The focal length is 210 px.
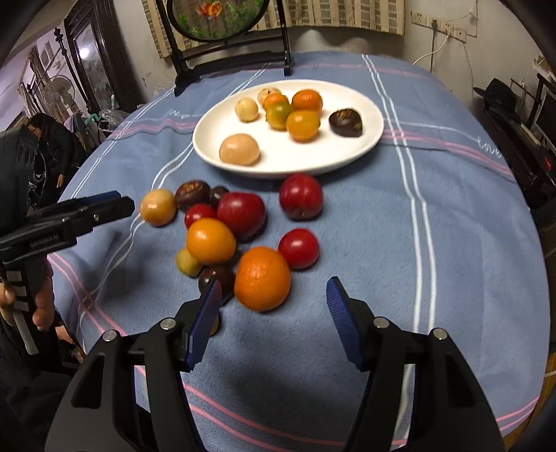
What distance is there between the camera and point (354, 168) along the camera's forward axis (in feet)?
0.707

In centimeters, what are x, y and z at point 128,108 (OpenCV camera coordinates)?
(-112.7, -91.3, 115.4)

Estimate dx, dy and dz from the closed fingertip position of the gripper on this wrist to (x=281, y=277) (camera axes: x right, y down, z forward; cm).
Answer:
(0.3, -0.4, 0.7)

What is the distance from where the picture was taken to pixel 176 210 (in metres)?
0.220

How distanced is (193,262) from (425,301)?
0.623ft

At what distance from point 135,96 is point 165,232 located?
173.0cm

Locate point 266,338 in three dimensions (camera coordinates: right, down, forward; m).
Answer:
(-0.006, 0.080, 0.139)

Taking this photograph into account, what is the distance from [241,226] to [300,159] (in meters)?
0.113

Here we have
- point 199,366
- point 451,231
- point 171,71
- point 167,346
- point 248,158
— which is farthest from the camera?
point 171,71

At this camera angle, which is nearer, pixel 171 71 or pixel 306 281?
pixel 306 281

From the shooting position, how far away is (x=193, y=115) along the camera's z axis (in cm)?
37.4

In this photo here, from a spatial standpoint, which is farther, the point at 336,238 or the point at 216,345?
the point at 336,238

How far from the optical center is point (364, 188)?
197mm

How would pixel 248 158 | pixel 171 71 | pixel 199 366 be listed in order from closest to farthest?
pixel 199 366, pixel 248 158, pixel 171 71

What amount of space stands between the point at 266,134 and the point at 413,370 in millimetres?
306

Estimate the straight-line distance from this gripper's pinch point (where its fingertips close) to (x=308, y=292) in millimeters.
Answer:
38

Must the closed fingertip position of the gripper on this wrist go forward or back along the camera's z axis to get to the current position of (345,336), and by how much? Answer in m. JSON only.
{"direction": "back", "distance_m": 0.048}

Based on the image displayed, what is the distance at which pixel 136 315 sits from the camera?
0.155 meters

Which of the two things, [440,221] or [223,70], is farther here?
[223,70]

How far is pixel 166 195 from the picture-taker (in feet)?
0.698

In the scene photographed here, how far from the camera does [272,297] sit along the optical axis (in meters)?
0.134

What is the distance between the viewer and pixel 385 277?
0.488ft

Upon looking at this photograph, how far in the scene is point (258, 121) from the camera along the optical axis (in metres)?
0.296

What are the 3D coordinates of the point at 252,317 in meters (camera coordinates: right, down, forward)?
(-0.017, 0.068, 0.150)

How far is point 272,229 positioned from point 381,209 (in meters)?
0.104

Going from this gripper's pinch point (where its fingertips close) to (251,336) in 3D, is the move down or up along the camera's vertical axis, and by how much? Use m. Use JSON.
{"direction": "down", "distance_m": 0.043}

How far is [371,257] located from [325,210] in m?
0.061
